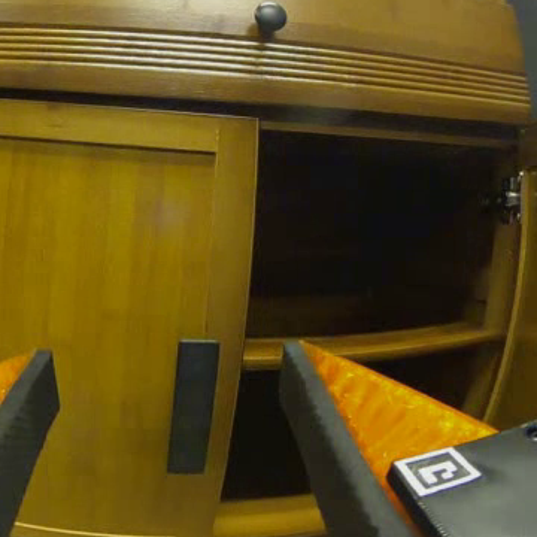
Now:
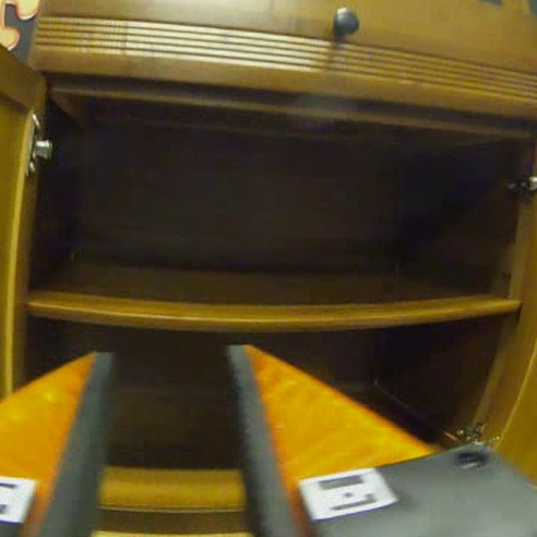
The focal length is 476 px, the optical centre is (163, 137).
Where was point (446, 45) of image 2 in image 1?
[401, 40]
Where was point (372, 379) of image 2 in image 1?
hidden
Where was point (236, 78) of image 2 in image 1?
[142, 86]
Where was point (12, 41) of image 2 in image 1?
out of view
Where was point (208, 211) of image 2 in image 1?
hidden
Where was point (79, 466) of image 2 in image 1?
on the gripper
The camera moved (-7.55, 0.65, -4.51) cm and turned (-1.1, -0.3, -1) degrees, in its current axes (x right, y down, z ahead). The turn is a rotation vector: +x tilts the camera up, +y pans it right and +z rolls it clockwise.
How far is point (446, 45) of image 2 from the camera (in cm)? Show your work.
Same point in image 1: (401, 40)
Lens distortion: too large to triangulate
Estimated depth ≈ 41.5 cm
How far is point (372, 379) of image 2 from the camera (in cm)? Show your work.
Same point in image 1: hidden, so can't triangulate
Estimated depth ≈ 69.8 cm
